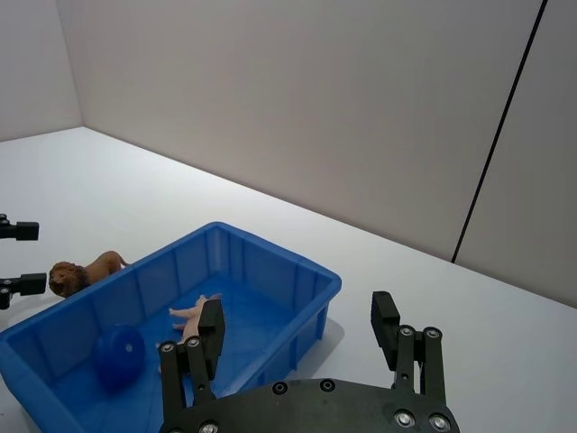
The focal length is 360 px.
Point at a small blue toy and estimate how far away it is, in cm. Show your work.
Location: (119, 349)
Opposite edges: (106, 332), (133, 381)
Span in pixels = √((133 - 106)² + (381 - 332)²) = 56 px
Actual span ≈ 5.0 cm
Distance = focal length · actual span / span in pixels = 360 · 5.0 / 56 = 32.1 cm
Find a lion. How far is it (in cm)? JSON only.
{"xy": [68, 277], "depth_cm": 34.1}
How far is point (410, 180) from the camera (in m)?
0.506
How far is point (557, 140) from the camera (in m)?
0.390
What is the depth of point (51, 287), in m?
0.334
